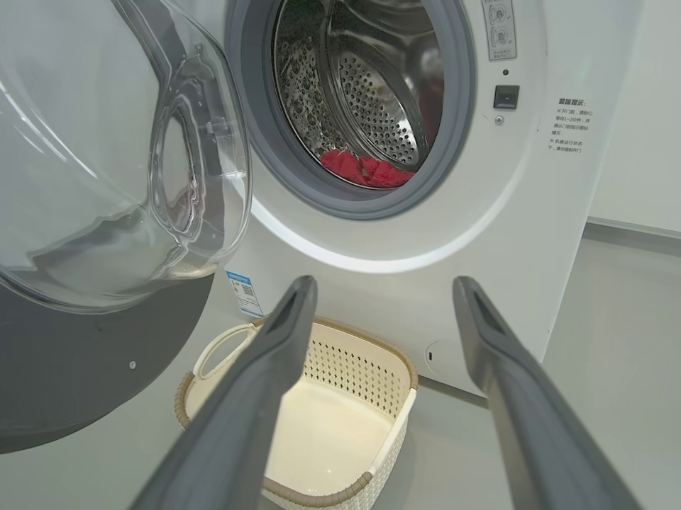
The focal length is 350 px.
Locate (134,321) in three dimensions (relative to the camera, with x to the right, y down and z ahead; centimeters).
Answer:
(-17.1, 5.5, 30.3)

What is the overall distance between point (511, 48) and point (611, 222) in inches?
29.38

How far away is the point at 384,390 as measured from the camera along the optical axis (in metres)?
0.512

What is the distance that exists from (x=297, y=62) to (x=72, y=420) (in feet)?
2.115

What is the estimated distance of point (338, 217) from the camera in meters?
0.490

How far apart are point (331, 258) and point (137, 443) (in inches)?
16.08

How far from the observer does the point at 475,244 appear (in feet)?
1.251

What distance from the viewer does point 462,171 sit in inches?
14.39

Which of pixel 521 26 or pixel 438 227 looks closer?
pixel 521 26

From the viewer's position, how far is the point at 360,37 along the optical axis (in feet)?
2.215

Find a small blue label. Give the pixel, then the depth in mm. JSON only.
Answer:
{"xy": [243, 292], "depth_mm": 688}

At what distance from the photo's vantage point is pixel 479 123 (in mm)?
332

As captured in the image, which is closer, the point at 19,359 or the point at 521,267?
the point at 19,359

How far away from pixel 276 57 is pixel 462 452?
61.1cm

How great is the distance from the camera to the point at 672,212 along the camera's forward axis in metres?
0.725

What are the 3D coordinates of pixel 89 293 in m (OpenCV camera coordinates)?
(-0.176, 0.027, 0.256)

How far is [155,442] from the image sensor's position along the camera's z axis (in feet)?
1.796

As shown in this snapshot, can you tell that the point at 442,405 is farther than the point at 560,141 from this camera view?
Yes

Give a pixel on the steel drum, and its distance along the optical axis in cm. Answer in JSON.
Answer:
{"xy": [371, 106], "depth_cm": 74.6}
